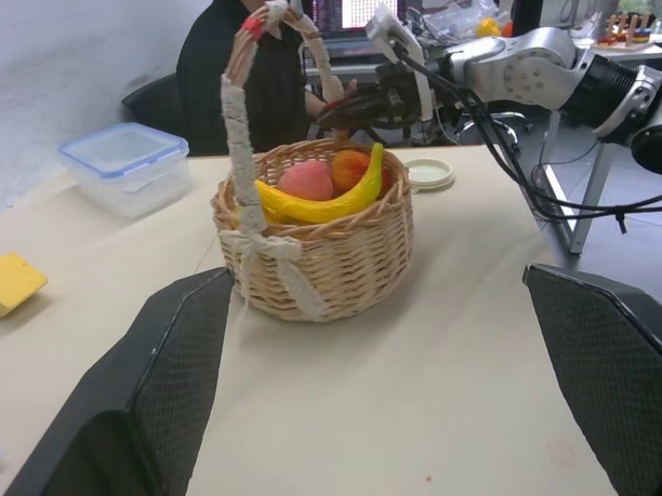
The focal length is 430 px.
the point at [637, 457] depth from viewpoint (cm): 6.5
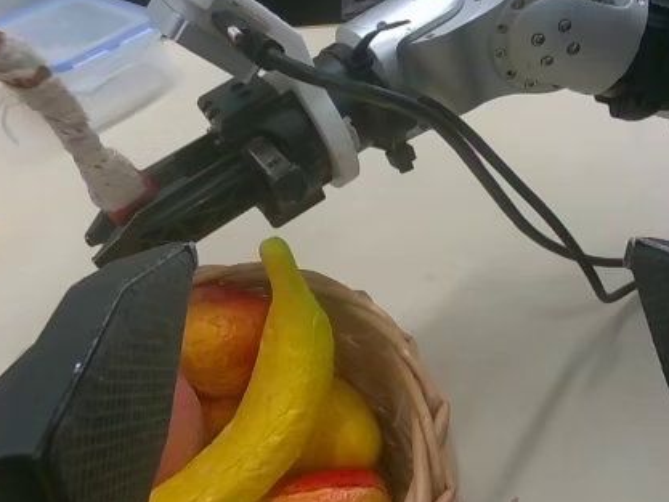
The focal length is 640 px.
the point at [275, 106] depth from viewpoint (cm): 24.9
